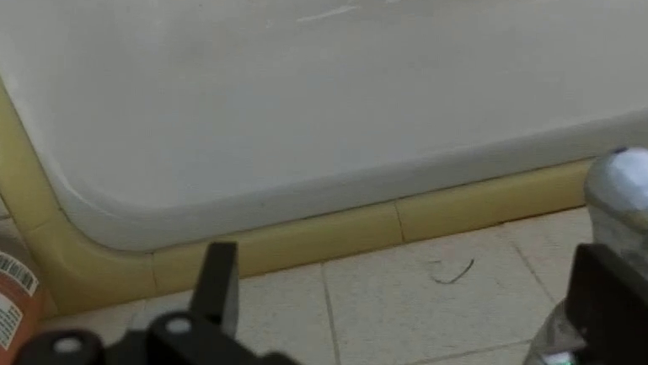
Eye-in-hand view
Range to the spot at 472,293? 32.5 centimeters
At what distance from the camera does the spot at 71,292 appear? 36.2 centimeters
What's the camera's distance to the spot at 492,2? 46.8 centimeters
Range to the spot at 421,246? 36.6 centimeters
From where this photo was taken, how far away is the spot at 74,93? 37.0 centimeters
